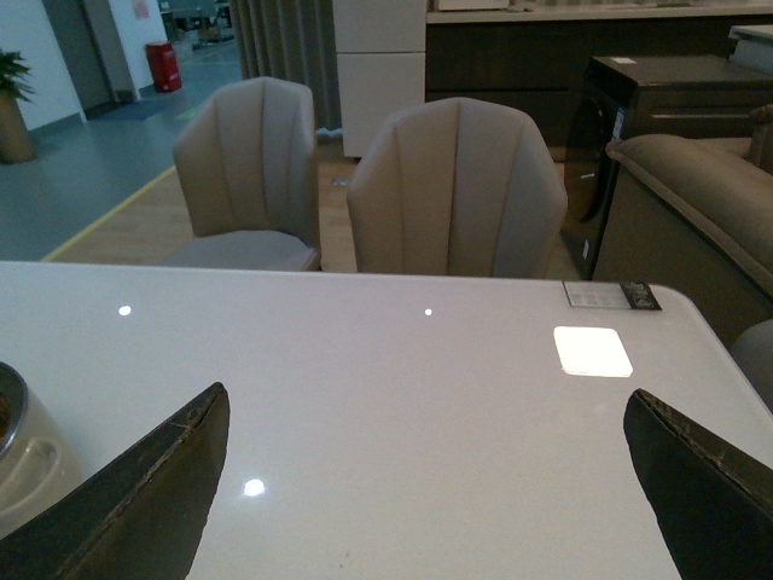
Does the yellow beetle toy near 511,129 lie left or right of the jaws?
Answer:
Yellow beetle toy not found
